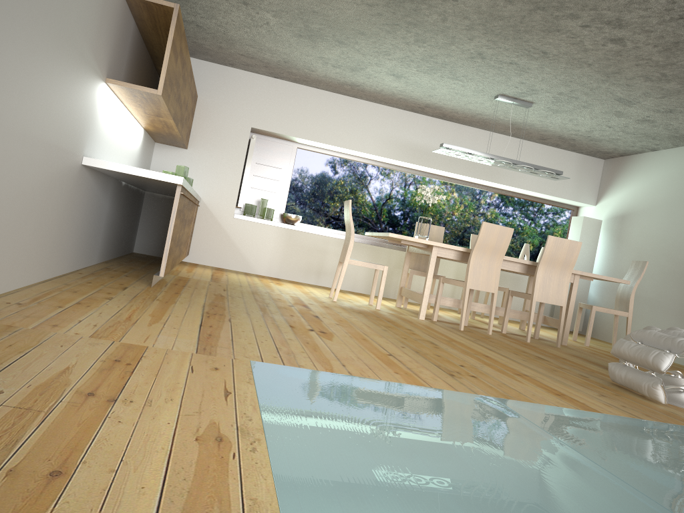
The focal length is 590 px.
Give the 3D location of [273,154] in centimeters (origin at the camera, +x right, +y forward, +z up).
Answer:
(-90, 777, 110)

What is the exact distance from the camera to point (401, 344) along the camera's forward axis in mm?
3796

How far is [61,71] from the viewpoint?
10.2 ft

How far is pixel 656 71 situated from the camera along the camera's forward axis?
16.0ft

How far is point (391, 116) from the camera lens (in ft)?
25.2

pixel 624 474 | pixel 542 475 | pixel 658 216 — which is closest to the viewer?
pixel 542 475

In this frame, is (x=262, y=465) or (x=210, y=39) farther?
(x=210, y=39)

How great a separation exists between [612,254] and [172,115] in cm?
582

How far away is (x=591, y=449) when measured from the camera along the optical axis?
6.93ft

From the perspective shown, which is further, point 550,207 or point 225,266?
point 550,207

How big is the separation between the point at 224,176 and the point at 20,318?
4.99m

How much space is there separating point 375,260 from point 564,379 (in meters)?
4.18

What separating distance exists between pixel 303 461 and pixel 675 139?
6716mm

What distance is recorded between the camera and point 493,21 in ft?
14.8

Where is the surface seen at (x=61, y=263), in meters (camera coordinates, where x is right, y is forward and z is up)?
(-1.84, 3.89, -0.16)

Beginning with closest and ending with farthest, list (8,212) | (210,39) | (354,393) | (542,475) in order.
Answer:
(542,475), (354,393), (8,212), (210,39)

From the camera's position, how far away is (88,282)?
12.6 ft

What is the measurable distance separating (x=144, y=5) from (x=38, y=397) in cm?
347

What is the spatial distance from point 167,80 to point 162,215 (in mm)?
3102

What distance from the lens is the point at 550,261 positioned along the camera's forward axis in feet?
18.2

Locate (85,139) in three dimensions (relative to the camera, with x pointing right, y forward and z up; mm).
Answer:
(-1678, 3880, 652)

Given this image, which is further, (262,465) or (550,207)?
(550,207)

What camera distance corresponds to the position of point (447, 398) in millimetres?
2480
